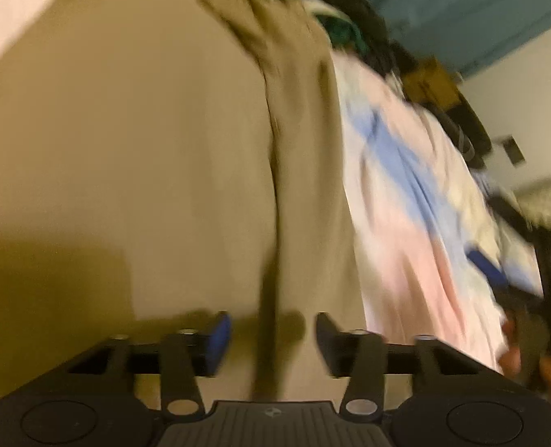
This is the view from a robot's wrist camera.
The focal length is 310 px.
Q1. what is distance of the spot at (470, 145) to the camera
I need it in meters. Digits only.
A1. 1.274

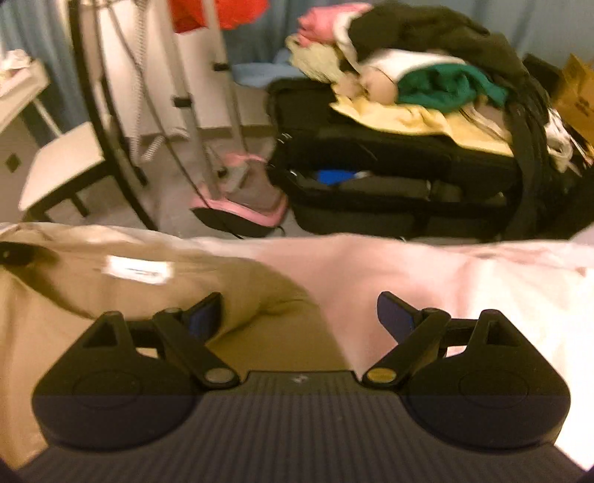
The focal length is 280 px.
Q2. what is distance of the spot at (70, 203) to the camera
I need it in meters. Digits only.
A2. 1.121

